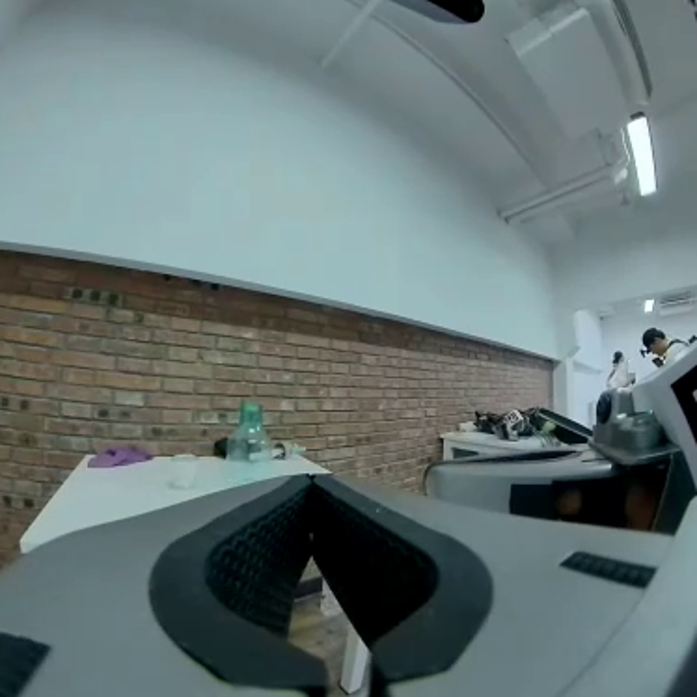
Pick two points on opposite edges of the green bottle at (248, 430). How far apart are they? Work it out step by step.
Actual span ~ 16.4 cm
Endpoints: (248, 403), (248, 461)
Span in the image = 461 - 403 = 58 px
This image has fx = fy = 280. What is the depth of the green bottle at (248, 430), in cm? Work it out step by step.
Distance from the camera = focal length * actual span / span in the image = 280 * 16.4 / 58 = 79.2 cm
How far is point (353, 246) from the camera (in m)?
1.351
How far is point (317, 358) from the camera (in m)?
1.330
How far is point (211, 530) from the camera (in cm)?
6.8
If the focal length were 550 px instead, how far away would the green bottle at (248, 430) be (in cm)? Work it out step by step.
Distance from the camera = focal length * actual span / span in the image = 550 * 16.4 / 58 = 155.5 cm
